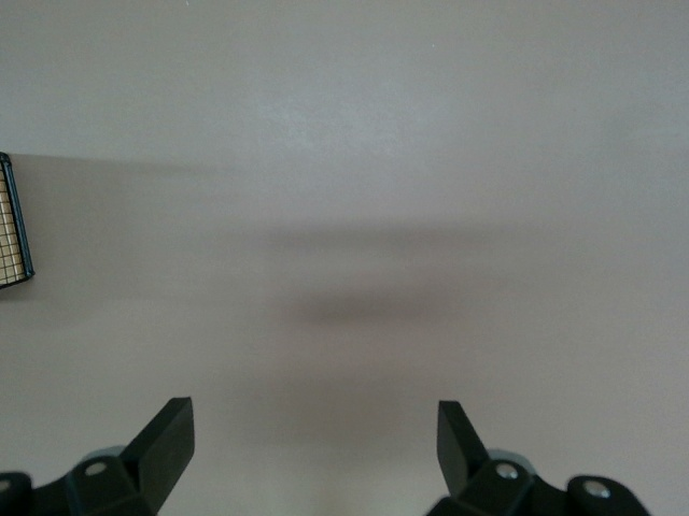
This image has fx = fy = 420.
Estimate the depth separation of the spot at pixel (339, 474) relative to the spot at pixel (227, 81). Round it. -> approximately 0.11 m
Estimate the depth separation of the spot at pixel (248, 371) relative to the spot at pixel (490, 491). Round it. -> approximately 0.46 m
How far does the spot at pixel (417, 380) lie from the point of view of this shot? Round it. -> approximately 0.56 m
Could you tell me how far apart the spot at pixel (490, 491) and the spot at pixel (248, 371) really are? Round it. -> approximately 0.50 m
